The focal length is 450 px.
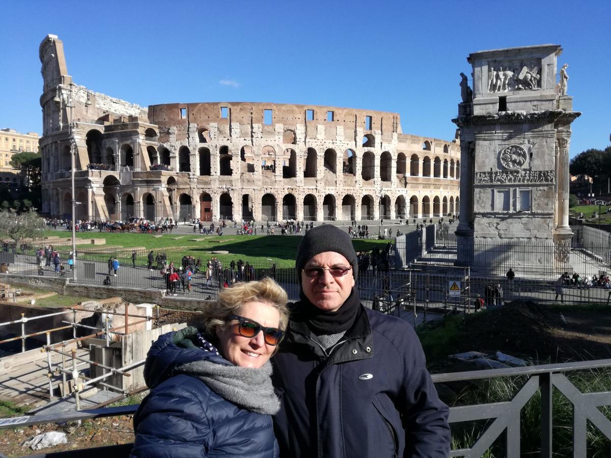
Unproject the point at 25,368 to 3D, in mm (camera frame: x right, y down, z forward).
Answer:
(-6894, 3444, 11070)

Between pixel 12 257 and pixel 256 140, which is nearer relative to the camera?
pixel 12 257

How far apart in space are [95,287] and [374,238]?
19.7 m

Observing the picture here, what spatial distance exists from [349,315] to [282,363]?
36 centimetres

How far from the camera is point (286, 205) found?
4722cm

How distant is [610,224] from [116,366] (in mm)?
37428

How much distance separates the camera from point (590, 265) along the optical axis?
707 inches

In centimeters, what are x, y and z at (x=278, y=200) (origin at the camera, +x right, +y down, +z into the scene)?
(-271, -286, 4550)

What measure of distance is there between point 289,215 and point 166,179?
12.8 meters

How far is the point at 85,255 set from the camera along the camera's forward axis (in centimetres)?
2298

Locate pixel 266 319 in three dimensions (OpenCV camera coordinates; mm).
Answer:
(-161, 372, 1852)

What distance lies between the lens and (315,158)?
47.2 m

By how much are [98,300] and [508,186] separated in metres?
15.7

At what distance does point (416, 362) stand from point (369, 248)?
24529mm

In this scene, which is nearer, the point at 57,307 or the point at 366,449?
the point at 366,449

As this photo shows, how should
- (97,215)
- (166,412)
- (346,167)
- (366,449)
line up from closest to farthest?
1. (166,412)
2. (366,449)
3. (97,215)
4. (346,167)

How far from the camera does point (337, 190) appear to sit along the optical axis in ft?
155

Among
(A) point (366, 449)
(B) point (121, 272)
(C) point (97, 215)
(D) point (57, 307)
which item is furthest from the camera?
(C) point (97, 215)

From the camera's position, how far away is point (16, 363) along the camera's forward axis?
10992 millimetres

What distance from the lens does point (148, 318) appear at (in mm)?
13219

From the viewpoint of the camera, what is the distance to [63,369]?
9672 mm

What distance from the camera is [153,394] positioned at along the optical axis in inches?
60.0

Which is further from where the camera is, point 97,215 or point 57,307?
point 97,215
